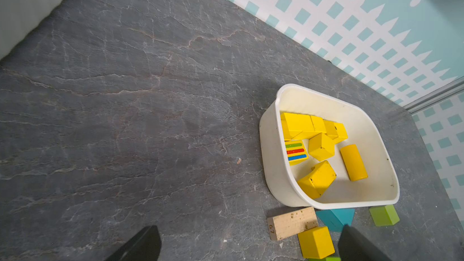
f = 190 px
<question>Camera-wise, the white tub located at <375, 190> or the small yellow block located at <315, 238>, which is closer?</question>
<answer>small yellow block</answer>
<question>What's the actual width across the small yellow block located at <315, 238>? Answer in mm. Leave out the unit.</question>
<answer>40</answer>
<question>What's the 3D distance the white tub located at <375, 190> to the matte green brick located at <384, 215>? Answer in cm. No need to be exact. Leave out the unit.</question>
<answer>5</answer>
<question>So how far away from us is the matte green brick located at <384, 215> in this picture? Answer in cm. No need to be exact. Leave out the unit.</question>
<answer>33</answer>
